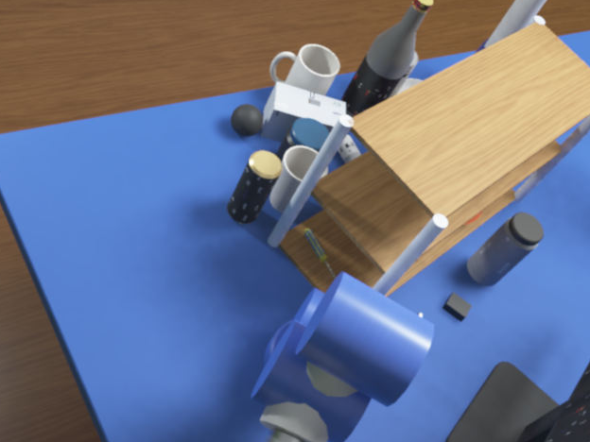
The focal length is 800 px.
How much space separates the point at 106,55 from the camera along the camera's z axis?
2388 millimetres

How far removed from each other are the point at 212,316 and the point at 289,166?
294 millimetres

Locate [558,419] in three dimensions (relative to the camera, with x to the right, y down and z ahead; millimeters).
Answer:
(367, 277, 1105)

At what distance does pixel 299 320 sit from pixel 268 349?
106 millimetres

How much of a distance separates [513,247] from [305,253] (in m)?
0.343

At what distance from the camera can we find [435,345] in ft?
4.263

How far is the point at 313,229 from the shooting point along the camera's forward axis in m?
1.335

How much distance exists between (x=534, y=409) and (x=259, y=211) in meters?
0.548

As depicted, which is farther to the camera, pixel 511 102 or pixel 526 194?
pixel 526 194

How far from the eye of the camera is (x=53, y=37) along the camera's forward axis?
235.5 centimetres

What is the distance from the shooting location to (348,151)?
1.437 m

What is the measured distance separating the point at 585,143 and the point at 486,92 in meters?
0.640

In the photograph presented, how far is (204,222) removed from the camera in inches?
50.33

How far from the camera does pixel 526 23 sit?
149.7 centimetres

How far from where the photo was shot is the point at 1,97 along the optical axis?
2171 mm

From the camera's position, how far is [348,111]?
148.1cm

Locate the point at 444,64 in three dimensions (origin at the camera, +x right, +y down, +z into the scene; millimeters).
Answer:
(325, -339, 1727)

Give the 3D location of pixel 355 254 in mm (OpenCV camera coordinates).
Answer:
(101, 56, 1336)
